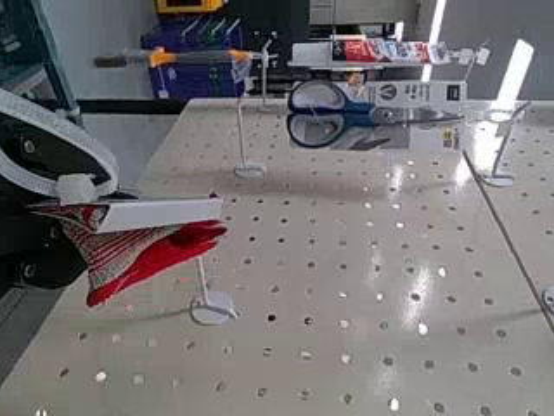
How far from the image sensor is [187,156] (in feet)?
1.592

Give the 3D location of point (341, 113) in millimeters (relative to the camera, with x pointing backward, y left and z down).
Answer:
(-378, -65, -95)

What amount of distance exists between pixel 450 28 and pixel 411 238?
14.934ft

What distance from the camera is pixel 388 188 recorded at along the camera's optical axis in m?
0.419

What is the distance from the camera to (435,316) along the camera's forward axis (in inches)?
11.52

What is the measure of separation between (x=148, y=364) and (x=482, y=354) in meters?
0.240

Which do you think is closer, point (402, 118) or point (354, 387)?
point (354, 387)

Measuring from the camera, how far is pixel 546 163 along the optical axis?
1.458ft

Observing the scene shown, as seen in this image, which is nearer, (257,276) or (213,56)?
(257,276)

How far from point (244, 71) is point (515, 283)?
9.307 feet

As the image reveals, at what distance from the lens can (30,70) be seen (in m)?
0.441

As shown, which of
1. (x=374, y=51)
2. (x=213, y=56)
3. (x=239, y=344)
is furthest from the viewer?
(x=213, y=56)

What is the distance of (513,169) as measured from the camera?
43.9 cm

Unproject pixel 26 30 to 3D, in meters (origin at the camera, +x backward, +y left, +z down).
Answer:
(-0.449, 0.305, -0.217)

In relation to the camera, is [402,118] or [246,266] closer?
[246,266]

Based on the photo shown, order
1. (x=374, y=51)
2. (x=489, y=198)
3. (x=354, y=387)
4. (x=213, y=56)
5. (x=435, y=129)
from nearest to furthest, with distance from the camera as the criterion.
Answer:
(x=354, y=387), (x=435, y=129), (x=489, y=198), (x=374, y=51), (x=213, y=56)

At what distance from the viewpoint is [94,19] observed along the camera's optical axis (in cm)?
214.1

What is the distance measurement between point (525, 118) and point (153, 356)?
1.853 ft

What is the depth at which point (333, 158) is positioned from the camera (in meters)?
0.470

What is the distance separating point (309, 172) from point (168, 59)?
0.284 meters

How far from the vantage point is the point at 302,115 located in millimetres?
384

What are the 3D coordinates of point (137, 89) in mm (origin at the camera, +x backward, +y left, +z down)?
(-2723, 1021, -870)

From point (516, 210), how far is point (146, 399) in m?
0.381
